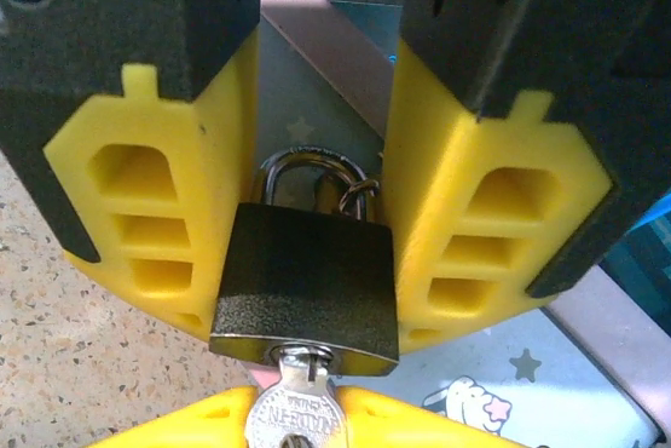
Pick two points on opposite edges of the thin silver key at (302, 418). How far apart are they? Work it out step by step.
True size ≈ 1.5 cm
Edge pixels: (247, 418), (343, 418)
Size in the image = 343 - 247 = 96 px
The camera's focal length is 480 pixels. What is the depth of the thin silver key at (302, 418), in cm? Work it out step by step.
Depth = focal length · true size / size in the image = 480 · 1.5 / 96 = 7.5 cm
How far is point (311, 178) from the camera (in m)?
0.105
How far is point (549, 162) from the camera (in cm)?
5.1
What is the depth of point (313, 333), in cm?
7.4
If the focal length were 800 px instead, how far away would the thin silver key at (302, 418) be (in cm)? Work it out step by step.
Depth = focal length · true size / size in the image = 800 · 1.5 / 96 = 12.5 cm
